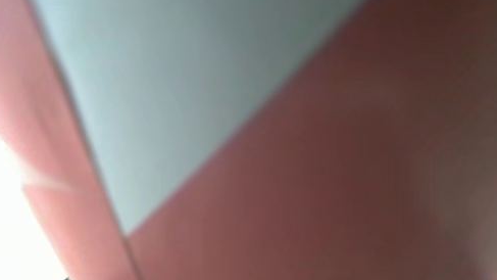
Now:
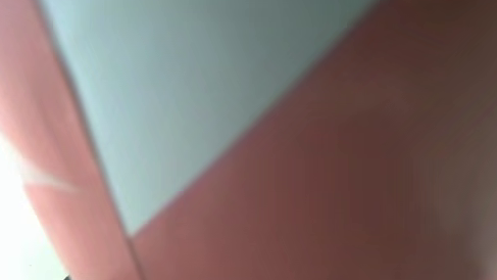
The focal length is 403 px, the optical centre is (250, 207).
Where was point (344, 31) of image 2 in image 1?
moved
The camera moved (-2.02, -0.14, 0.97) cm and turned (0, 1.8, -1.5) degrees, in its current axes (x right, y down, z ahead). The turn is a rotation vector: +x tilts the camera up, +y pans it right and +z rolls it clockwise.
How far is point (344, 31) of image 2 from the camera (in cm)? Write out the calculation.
Match in image 1: it moved, so can't triangulate
Depth by eye ~ 3.8 cm
